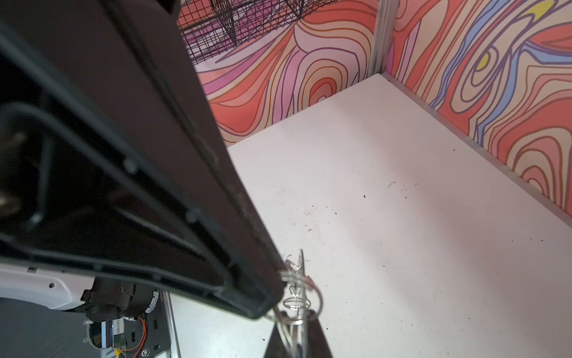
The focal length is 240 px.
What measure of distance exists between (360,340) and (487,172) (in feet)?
1.375

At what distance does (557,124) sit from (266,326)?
0.611 metres

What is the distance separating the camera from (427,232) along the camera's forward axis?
0.442 m

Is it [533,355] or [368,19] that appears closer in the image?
[533,355]

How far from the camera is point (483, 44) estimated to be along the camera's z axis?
18.63 inches

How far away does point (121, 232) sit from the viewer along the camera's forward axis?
0.073m

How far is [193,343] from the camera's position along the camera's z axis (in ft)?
1.316

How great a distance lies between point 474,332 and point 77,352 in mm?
667

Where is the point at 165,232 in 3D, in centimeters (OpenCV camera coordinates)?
(-3.8, 1.6, 7.5)

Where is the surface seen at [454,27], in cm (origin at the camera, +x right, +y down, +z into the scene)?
(36.3, -30.3, 51.1)

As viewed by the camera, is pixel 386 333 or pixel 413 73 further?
pixel 413 73

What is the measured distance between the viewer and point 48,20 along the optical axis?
4.2 centimetres

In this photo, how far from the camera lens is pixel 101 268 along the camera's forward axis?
0.066 metres

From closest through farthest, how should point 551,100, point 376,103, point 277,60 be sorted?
point 551,100 → point 277,60 → point 376,103

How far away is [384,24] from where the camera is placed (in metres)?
0.647

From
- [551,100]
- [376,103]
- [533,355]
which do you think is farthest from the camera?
[376,103]

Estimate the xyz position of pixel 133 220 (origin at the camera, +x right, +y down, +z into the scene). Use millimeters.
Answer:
(-49, 13, 77)

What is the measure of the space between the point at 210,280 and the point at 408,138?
1.992 ft

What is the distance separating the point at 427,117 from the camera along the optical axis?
0.597 metres

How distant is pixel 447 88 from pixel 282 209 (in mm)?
488

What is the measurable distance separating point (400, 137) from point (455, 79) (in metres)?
0.172

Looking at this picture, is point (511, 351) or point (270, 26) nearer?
point (511, 351)

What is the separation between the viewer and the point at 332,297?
0.406m
